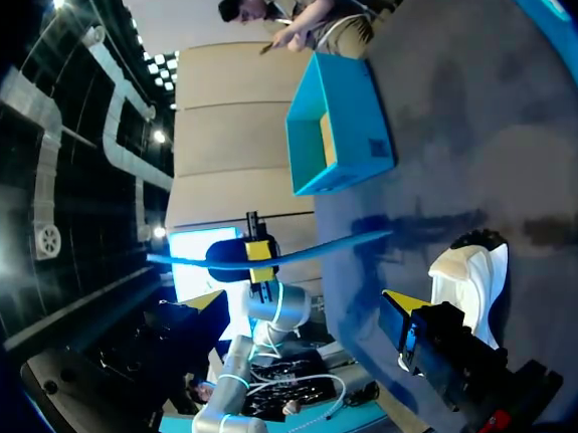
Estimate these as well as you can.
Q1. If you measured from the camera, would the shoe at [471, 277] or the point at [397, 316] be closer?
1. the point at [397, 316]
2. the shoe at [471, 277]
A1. 1

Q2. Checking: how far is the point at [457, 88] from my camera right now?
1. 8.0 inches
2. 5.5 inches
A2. 1

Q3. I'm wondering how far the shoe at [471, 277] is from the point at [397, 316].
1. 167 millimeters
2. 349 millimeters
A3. 1

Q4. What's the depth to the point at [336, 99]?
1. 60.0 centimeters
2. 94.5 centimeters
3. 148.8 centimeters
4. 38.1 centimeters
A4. 4

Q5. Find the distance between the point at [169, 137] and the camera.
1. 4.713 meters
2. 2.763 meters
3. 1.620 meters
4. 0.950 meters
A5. 1

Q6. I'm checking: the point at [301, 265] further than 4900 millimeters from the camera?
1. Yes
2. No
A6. 2

